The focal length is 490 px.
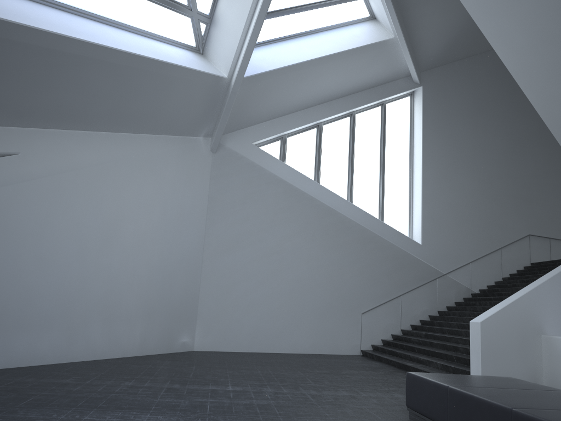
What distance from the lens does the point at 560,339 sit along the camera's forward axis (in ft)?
29.5

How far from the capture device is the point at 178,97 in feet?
37.9

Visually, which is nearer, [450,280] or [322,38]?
[322,38]

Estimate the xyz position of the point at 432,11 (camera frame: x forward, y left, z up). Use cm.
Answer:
(1523, -477, 624)

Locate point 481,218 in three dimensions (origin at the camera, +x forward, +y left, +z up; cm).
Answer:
(1796, -742, -29)

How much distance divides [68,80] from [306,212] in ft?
26.9

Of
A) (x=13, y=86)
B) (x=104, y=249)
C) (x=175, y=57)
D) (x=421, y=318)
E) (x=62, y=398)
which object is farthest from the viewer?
(x=421, y=318)

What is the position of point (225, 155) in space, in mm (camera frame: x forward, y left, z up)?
(14301, 1621, 1621)

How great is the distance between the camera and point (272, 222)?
1456cm

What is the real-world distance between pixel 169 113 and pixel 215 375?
6.24 metres

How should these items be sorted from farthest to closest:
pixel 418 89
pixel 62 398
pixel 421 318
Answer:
pixel 418 89 > pixel 421 318 > pixel 62 398

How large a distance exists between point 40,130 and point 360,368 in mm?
8604

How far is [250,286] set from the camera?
14.0 metres

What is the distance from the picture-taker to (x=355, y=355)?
1484cm

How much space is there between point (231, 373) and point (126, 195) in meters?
4.54

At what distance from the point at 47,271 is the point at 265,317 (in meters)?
6.70

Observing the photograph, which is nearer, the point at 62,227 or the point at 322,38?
the point at 62,227

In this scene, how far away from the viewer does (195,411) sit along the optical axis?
5.84m

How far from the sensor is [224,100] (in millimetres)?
13100

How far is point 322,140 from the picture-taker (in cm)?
1646

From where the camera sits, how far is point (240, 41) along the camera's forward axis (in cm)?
1175

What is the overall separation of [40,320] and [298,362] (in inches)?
234

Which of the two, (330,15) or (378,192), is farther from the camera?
(378,192)
